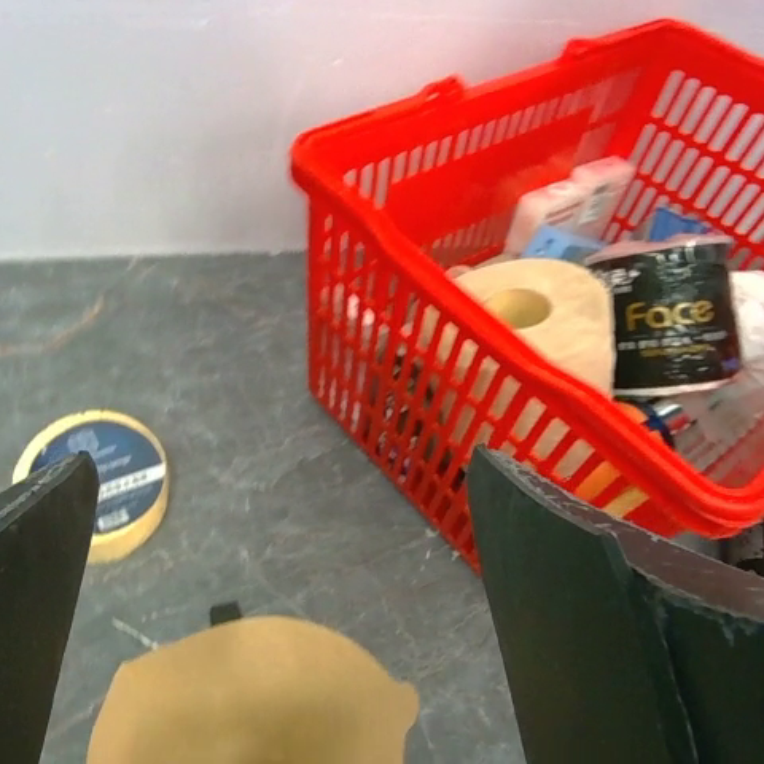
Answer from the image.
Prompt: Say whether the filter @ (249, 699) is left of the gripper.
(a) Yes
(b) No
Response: (a) Yes

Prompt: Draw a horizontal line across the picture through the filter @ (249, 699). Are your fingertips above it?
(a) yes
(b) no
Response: (a) yes

